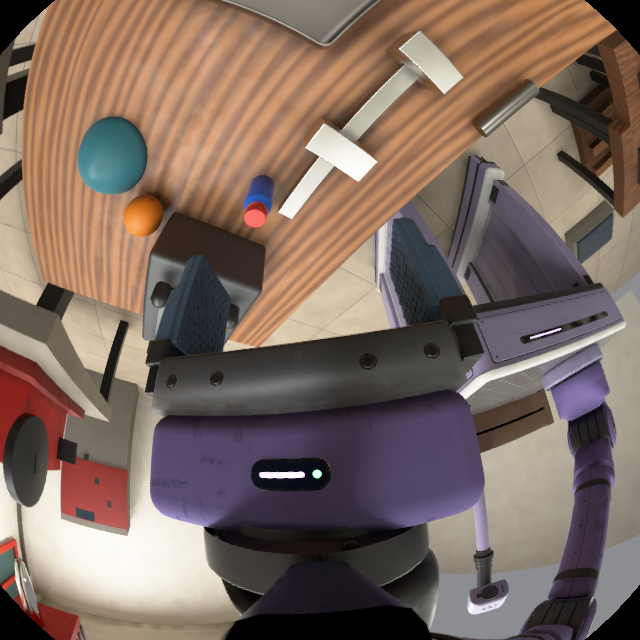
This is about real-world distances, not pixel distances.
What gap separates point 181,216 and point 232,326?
17.7 cm

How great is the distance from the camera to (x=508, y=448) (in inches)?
131.75

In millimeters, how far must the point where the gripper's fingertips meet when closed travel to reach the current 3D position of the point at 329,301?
1562

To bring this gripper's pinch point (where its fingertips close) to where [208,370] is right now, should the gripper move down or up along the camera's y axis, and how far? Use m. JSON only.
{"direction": "down", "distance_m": 0.046}

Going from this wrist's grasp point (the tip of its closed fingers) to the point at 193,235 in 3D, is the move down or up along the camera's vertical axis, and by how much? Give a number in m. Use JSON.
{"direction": "up", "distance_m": 0.083}

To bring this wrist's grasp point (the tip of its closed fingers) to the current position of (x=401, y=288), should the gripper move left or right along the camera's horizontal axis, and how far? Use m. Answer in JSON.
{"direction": "right", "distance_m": 0.050}

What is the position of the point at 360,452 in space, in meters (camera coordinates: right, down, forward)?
(0.009, 0.030, 0.051)

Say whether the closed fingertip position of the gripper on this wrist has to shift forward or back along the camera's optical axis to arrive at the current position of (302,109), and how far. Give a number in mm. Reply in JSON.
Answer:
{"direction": "forward", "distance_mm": 84}

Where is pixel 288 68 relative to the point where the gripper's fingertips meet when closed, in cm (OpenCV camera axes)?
(-2.3, -23.5, 4.0)

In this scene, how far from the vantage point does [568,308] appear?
363mm

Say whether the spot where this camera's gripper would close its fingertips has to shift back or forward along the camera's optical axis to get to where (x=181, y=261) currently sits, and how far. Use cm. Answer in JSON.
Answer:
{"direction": "forward", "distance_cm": 13.9}

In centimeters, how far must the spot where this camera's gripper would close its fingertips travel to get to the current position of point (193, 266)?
5.5

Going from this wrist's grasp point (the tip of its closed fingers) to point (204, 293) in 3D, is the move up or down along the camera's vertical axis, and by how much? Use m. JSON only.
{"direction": "down", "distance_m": 0.018}

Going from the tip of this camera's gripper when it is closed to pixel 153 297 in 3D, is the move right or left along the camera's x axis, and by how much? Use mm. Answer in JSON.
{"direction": "left", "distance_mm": 187}

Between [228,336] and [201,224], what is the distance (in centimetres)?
19.0

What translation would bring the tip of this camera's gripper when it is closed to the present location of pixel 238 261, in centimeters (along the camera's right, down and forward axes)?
(-10.1, -4.9, 19.6)

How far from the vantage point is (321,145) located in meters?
0.22

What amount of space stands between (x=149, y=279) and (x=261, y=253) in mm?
168

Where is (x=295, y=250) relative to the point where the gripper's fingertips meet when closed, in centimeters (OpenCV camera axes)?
(-3.0, -8.2, 26.6)

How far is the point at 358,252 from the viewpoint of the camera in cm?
133.8
